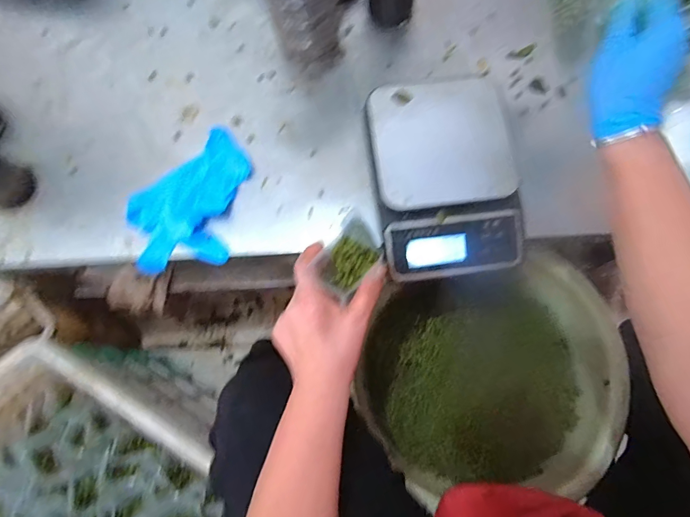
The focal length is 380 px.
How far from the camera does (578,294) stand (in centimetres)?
51.3

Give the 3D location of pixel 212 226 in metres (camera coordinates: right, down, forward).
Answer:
(-0.146, -0.034, 0.444)

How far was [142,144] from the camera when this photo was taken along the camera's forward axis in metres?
0.48

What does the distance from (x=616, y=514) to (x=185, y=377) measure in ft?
3.06

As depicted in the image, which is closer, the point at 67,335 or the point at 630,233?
the point at 630,233

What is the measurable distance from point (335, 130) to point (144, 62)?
0.847ft

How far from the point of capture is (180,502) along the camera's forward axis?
51.7 centimetres

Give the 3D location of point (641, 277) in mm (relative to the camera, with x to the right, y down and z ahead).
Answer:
(263, 17, 319)

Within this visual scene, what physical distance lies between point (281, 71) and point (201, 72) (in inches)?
3.87

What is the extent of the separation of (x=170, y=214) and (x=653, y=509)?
3.250 ft

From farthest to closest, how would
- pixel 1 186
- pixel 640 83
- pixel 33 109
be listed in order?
pixel 33 109, pixel 1 186, pixel 640 83

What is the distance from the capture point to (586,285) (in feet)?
1.67

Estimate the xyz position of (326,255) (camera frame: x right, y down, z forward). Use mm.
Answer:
(-16, -2, 377)

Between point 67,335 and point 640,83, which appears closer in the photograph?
point 640,83

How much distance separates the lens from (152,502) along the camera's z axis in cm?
50.0

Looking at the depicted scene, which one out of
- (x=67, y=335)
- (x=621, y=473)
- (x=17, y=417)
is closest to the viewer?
(x=17, y=417)

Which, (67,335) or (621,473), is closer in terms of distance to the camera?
(67,335)

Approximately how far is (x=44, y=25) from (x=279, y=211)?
40.7cm

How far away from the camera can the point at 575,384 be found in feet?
1.72

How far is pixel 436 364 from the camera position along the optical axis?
526 millimetres

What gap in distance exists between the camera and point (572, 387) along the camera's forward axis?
0.53 meters

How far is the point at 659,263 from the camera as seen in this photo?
30.6 centimetres

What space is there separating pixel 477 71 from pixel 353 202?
0.23 m
